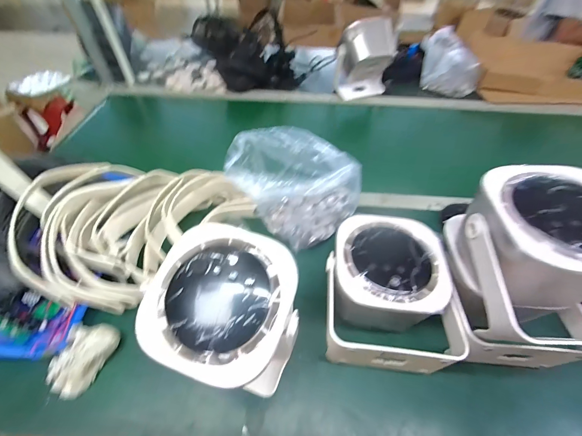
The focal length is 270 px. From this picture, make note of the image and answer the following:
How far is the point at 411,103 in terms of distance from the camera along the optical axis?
2.961ft

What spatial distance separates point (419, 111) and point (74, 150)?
108.0 cm

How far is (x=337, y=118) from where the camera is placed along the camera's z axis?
0.964m

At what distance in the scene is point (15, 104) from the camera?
1472mm

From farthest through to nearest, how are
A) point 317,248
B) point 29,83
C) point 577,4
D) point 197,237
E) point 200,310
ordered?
point 29,83 → point 577,4 → point 317,248 → point 197,237 → point 200,310

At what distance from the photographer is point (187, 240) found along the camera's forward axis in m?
0.297

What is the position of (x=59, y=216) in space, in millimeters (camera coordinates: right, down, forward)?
(-347, -3, 407)

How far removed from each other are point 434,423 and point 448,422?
18 mm

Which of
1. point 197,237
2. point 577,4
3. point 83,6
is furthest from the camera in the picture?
point 577,4

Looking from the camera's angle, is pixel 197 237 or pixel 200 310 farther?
pixel 197 237

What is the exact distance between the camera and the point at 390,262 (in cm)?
35.0

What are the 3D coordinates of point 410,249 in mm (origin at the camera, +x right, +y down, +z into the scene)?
(158, 42, 361)

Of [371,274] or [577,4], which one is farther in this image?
[577,4]

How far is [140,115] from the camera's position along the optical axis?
36.62 inches

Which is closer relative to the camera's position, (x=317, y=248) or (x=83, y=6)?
(x=317, y=248)

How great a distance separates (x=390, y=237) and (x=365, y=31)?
613mm

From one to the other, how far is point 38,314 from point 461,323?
1.839ft

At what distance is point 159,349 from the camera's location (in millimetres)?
250

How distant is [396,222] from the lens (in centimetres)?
40.1

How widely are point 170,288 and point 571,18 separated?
1.613m

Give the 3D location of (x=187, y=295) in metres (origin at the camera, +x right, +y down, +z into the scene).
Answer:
(-0.101, 0.076, 0.267)

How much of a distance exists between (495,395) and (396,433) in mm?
144

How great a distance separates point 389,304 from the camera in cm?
32.5
